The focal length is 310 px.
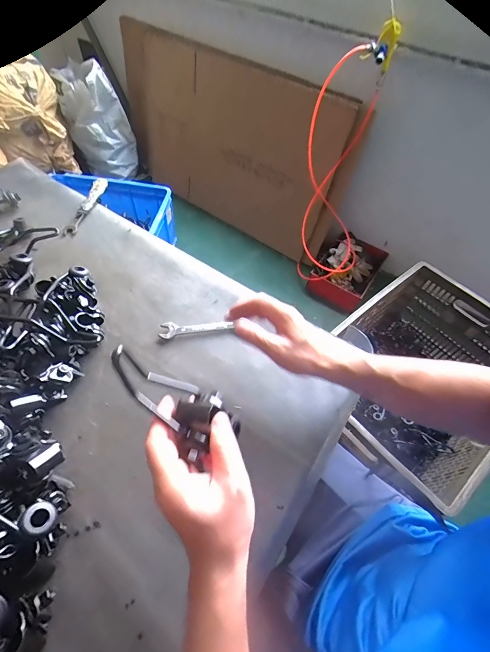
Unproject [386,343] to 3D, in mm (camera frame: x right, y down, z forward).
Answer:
(598, 74, 1315)

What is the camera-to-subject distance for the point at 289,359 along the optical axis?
36.4 centimetres

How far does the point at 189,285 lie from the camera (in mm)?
569

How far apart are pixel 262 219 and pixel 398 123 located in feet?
3.041

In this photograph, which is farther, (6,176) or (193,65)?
(193,65)

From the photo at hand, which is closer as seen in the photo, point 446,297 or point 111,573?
point 111,573

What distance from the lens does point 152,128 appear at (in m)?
1.760

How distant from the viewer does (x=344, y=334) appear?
0.577 m

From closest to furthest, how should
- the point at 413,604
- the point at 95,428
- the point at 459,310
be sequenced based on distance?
the point at 413,604, the point at 95,428, the point at 459,310

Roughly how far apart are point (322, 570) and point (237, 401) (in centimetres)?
25.0

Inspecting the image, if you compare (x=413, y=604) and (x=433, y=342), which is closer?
(x=413, y=604)

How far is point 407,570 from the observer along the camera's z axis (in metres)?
0.347

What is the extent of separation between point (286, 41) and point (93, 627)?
5.716 ft

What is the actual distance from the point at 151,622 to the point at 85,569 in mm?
92

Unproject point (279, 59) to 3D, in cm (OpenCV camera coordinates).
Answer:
(14.7, -113.3, 131.9)

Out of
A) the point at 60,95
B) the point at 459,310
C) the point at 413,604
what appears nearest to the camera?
the point at 413,604

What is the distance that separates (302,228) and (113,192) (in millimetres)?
926

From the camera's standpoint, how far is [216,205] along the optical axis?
1801 mm

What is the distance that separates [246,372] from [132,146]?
1889 mm

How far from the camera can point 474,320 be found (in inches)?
45.30

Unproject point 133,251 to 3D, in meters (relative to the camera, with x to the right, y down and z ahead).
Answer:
(-0.219, -0.147, 0.612)

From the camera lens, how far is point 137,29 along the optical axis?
149.6cm

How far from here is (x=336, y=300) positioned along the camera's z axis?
5.077 feet
